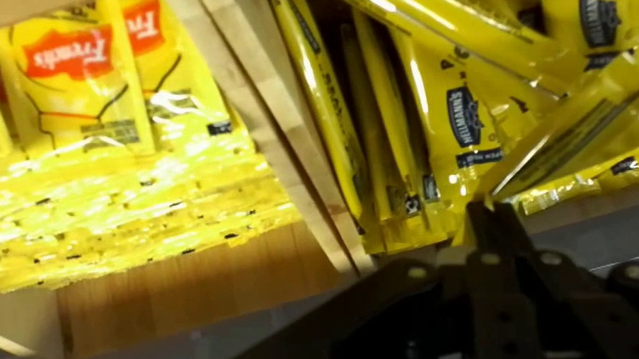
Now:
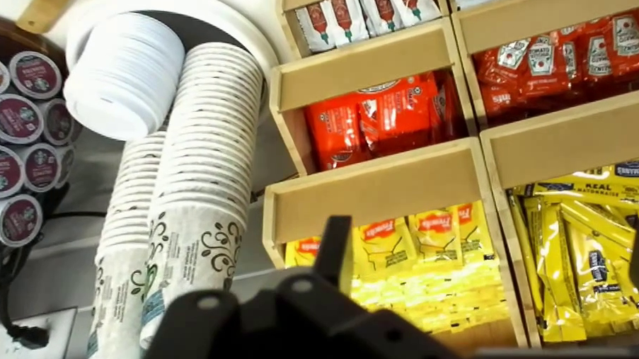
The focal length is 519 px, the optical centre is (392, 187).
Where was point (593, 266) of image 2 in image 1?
[455, 119]
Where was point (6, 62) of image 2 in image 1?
out of view
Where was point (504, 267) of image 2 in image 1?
[268, 143]
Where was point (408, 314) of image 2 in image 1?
[115, 244]
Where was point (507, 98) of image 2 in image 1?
out of view
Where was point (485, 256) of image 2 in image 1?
[213, 128]
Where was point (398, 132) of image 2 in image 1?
out of view
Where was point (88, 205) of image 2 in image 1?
out of view
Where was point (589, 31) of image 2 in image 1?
out of view
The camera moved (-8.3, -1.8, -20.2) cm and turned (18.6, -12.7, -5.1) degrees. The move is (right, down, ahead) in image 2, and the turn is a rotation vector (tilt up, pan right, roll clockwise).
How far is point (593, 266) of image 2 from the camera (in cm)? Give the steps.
Same point in image 1: (455, 119)
Lens distortion: small
With the camera's turn undone = (455, 119) rotated by (-18.6, 12.7, 5.1) degrees = (578, 302)
Shift in y = 302 - 266 = 36 px
Pixels from centre = 302 - 187 = 115 px
Depth = (focal length * move down - pixels from centre * move ahead) / shift = (519 * (-1.8) - 115 * (-20.2)) / 36 = (-934.2 - (-2323)) / 36 = 1388.8 / 36 = 38.6 cm
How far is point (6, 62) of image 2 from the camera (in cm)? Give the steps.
Same point in image 1: out of view, so can't triangulate
Depth ~ 55.9 cm
